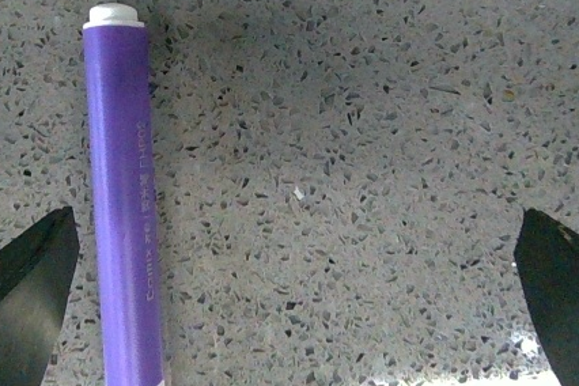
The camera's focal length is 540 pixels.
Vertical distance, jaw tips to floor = 44 millimeters
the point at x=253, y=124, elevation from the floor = 0 millimeters
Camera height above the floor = 146 millimeters
